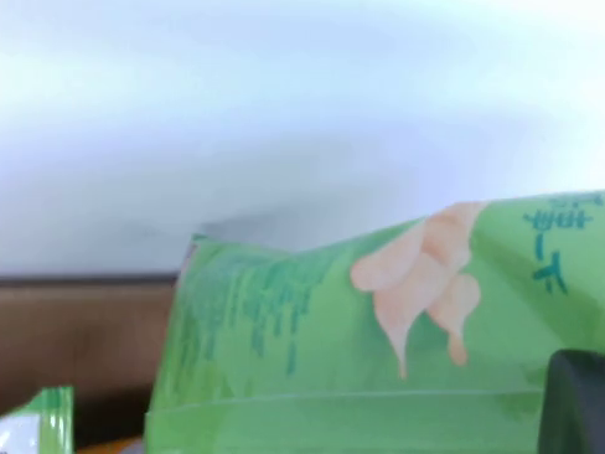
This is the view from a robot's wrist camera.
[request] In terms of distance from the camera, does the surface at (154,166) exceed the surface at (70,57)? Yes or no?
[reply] Yes.
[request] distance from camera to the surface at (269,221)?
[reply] 11.8 in or so.
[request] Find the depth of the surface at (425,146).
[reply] Roughly 11.1 in from the viewpoint.
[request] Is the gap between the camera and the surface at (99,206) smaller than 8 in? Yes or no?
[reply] No.
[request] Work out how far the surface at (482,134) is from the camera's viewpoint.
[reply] Roughly 11.1 in.
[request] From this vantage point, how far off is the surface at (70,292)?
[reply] That's 11.1 in.
